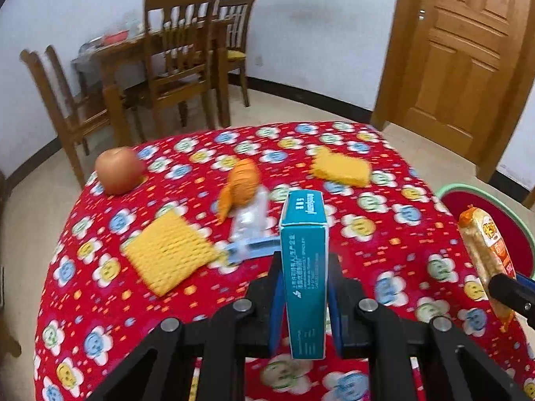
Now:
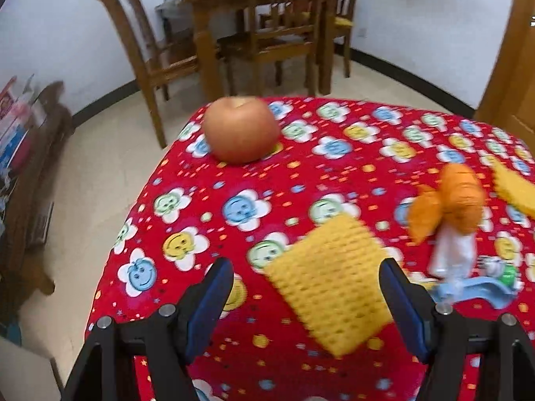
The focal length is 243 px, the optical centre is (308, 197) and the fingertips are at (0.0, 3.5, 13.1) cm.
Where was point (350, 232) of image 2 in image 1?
[174, 222]
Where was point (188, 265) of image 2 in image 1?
[90, 259]
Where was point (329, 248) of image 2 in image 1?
[158, 232]
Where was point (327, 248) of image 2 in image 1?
[157, 233]
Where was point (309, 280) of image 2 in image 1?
[147, 254]
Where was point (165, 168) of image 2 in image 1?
[78, 206]
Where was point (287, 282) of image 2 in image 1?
[135, 256]
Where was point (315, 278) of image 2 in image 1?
[149, 251]
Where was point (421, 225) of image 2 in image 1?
[222, 209]
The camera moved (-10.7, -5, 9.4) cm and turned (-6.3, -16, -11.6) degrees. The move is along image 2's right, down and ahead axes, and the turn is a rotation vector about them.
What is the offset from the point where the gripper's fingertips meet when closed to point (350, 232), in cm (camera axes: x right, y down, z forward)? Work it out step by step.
Same point in image 1: (174, 222)
Lens distortion: too large to triangulate
Estimated depth ≈ 16.4 cm
Right of the camera = (x - centre x) · depth / focal length = (350 - 308) · 16.4 / 243 = 2.8 cm
Down from the camera = (y - centre y) · depth / focal length = (232 - 197) · 16.4 / 243 = 2.4 cm
Offset = (right, down, depth) - fingertips = (2.8, 2.4, 16.4) - (0.0, 3.5, 13.1) = (2.8, -1.1, 3.3) cm
Between the fingers? no
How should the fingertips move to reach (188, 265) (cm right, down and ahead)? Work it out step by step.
Same point in image 1: (90, 259)
Lens distortion: large, but it mostly cancels out here
Without the rotation = (90, 259) rotated by (6.3, 16, 11.6) degrees = (188, 193)
Parallax in y = 193 - 265 = -72 px
Pixels from centre = 193 - 197 = -4 px
Depth = (focal length · move down - pixels from centre · move ahead) / parallax = (243 · (-5) - (-4) · 9.4) / (-72) = (-1215 - (-37.6)) / (-72) = -1177.4 / (-72) = 16.4 cm
Right of the camera ≈ -9.2 cm
Down from the camera ≈ 5.2 cm
Offset = (right, down, depth) - fingertips = (-9.2, 5.2, 16.4) - (0.0, 3.5, 13.1) = (-9.2, 1.7, 3.3) cm
Between the fingers? no
